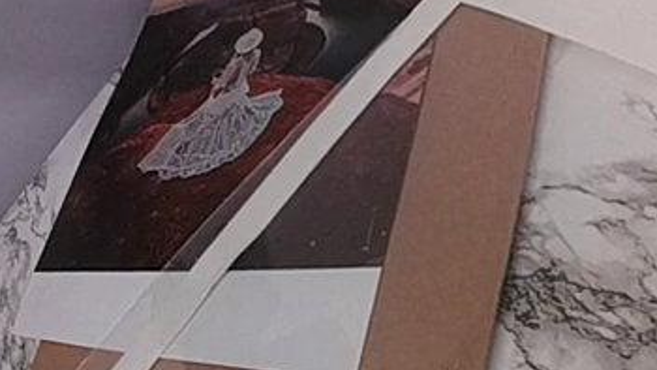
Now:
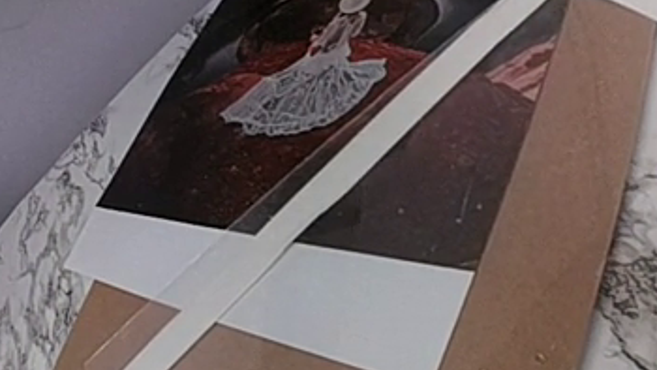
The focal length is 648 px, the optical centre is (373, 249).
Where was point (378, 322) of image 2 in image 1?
[298, 352]
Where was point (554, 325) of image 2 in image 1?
[459, 342]
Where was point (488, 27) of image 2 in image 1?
[390, 54]
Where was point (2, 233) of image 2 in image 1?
out of view
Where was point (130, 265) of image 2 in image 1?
[75, 315]
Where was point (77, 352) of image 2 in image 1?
out of view
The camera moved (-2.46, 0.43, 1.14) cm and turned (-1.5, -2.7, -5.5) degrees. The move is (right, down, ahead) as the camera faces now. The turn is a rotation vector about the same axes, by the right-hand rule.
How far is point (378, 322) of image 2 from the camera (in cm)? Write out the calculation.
Match in image 1: (298, 352)
Lens distortion: small
Without the rotation = (298, 352) rotated by (1.5, 2.7, 5.5) degrees = (320, 328)
Parallax in x = 320 - 378 = -58 px
Pixels from centre = 320 - 373 = -53 px
Depth = (focal length * move right - pixels from centre * move ahead) / parallax = (648 * (-2.46) - (-53) * 1.14) / (-58) = (-1594.08 - (-60.42)) / (-58) = -1533.66 / (-58) = 26.4 cm
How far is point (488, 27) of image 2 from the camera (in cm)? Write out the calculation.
Match in image 1: (390, 54)
Lens distortion: too large to triangulate
Depth: about 31.5 cm
